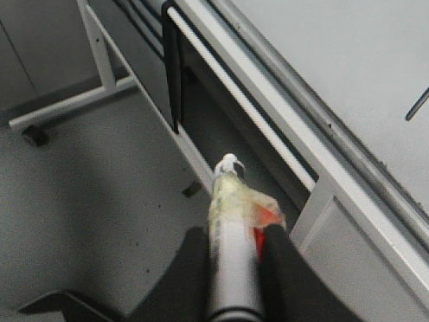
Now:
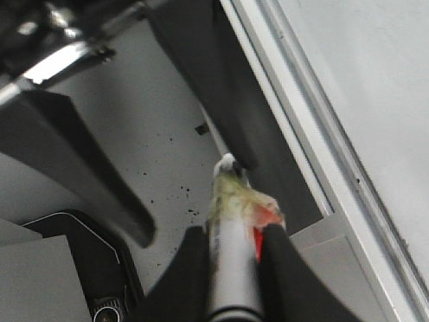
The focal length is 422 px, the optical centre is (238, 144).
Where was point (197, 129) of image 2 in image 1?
[185, 192]
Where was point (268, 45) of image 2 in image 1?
[231, 41]
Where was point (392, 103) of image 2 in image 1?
[338, 27]
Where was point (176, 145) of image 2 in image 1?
[166, 209]
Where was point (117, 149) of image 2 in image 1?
[107, 222]
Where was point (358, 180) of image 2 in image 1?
[330, 125]
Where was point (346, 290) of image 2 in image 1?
[350, 268]
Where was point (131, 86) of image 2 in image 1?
[115, 160]
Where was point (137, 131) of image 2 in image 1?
[126, 201]
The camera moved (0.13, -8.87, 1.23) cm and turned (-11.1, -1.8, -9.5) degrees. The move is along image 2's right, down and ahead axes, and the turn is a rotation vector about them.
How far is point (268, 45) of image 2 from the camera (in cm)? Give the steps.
Match in image 1: (231, 41)
Lens distortion: small
Without the rotation = (231, 41) rotated by (11.1, 1.8, 9.5) degrees = (270, -49)
Shift in y = -49 - 45 = -94 px
Pixels from centre = -49 - 144 = -193 px
Depth = (focal length · move down - pixels from centre · move ahead) / shift = (422 · (-8.87) - (-193) · 1.23) / (-94) = (-3743.14 - (-237.39)) / (-94) = -3505.75 / (-94) = 37.3 cm
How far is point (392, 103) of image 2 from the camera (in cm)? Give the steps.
Match in image 1: (338, 27)
Lens distortion: small
Without the rotation = (338, 27) rotated by (11.1, 1.8, 9.5) degrees = (387, -47)
Shift in y = -47 - 103 = -150 px
Pixels from centre = -47 - 144 = -191 px
Depth = (focal length · move down - pixels from centre · move ahead) / shift = (422 · (-8.87) - (-191) · 1.23) / (-150) = (-3743.14 - (-234.93)) / (-150) = -3508.21 / (-150) = 23.4 cm
